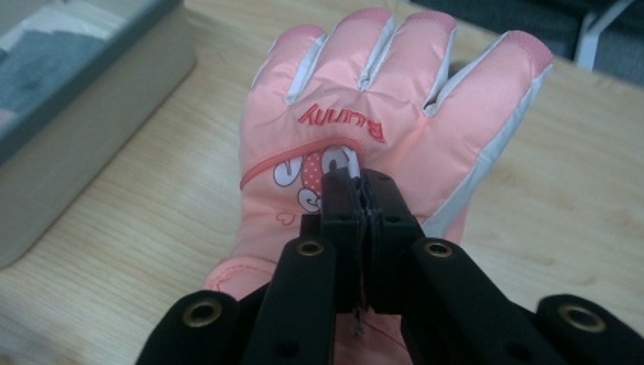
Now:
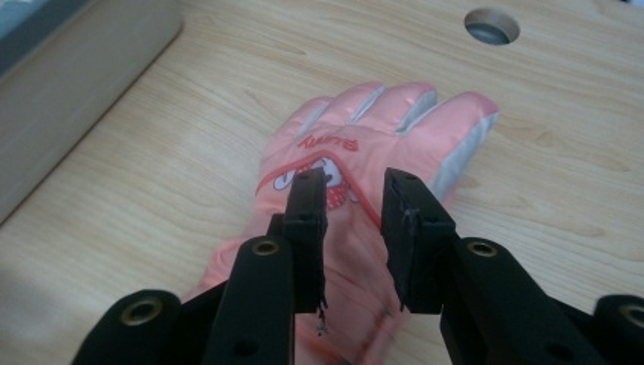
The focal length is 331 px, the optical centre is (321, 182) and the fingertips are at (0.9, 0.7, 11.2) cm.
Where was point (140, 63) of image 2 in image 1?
[159, 97]
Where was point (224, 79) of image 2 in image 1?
[235, 115]
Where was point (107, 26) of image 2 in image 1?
[137, 69]
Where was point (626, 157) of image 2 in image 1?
[572, 198]
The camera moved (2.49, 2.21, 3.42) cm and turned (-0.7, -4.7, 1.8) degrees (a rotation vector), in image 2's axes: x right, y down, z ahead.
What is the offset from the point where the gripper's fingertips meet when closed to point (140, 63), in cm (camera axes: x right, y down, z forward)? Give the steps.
Same point in image 1: (159, 97)
Lens distortion: small
With the camera's turn undone = (159, 97) rotated by (0.7, 4.7, -1.8) degrees = (188, 100)
Parallax in x = 188 − 140 = 48 px
Pixels from centre = 188 − 321 = -133 px
Depth = (focal length × move right − pixels from centre × move ahead) / parallax = (331 × 2.49 − (-133) × 3.42) / 48 = (824.19 − (-454.86)) / 48 = 1279.05 / 48 = 26.6 cm
Right of the camera = (x − centre x) × depth / focal length = (140 − 321) × 26.6 / 331 = -14.5 cm
Down from the camera = (y − centre y) × depth / focal length = (63 − 182) × 26.6 / 331 = -9.6 cm
From the fingertips = (right, down, depth) − fingertips = (-14.5, -9.6, 26.6) − (0.9, 0.7, 11.2) = (-15.4, -10.3, 15.4) cm
Would the fingertips close on that exact spot? no
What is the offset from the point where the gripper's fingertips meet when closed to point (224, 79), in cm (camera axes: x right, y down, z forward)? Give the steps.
Same point in image 1: (235, 115)
Lens distortion: small
With the camera's turn undone = (235, 115) rotated by (0.7, 4.7, -1.8) degrees = (261, 114)
Parallax in x = 261 − 224 = 37 px
Pixels from centre = 261 − 321 = -60 px
Depth = (focal length × move right − pixels from centre × move ahead) / parallax = (331 × 2.49 − (-60) × 3.42) / 37 = (824.19 − (-205.2)) / 37 = 1029.39 / 37 = 27.8 cm
Right of the camera = (x − centre x) × depth / focal length = (224 − 321) × 27.8 / 331 = -8.1 cm
Down from the camera = (y − centre y) × depth / focal length = (79 − 182) × 27.8 / 331 = -8.7 cm
From the fingertips = (right, down, depth) − fingertips = (-8.1, -8.7, 27.8) − (0.9, 0.7, 11.2) = (-9.0, -9.4, 16.6) cm
Would the fingertips close on that exact spot? no
